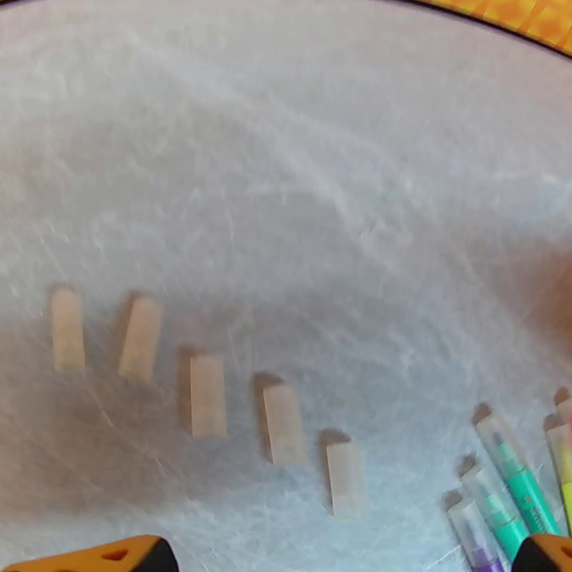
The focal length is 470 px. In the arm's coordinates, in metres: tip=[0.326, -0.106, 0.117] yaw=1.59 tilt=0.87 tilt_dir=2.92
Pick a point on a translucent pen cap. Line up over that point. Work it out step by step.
Translucent pen cap: pixel (468, 523)
Spot straight below the gripper: (242, 518)
Error right in the image ≈ 0.111 m
Error up in the image ≈ -0.008 m
Image right, in the arm's axes = (cos(yaw), sin(yaw)) = (cos(1.59), sin(1.59)) = (-0.019, 1.000)
Image up, in the arm's axes = (-sin(yaw), cos(yaw)) = (-1.000, -0.019)
Move = error right · image right + error up · image up = 0.111 · (-0.019, 1.000) + (-0.008) · (-1.000, -0.019) = (0.006, 0.111) m
New position = tip + move = (0.326, -0.106) + (0.006, 0.111) = (0.332, 0.005) m
Distance to move = √(0.006² + 0.111²) = 0.111 m
Lined up before the move (within 0.02 m)? 0.111 ≥ 0.02, so no
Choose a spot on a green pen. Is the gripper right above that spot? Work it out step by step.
Green pen: pixel (492, 430)
Spot straight below the gripper: (242, 518)
Error right in the image ≈ 0.130 m
Error up in the image ≈ 0.041 m
Image right, in the arm's axes = (cos(yaw), sin(yaw)) = (cos(1.59), sin(1.59)) = (-0.019, 1.000)
Image up, in the arm's axes = (-sin(yaw), cos(yaw)) = (-1.000, -0.019)
Move = error right · image right + error up · image up = 0.130 · (-0.019, 1.000) + 0.041 · (-1.000, -0.019) = (-0.043, 0.129) m
New position = tip + move = (0.326, -0.106) + (-0.043, 0.129) = (0.283, 0.023) m
Distance to move = √((-0.043)² + 0.129²) = 0.136 m
Lined up (within 0.02 m)? 0.136 ≥ 0.02, so no
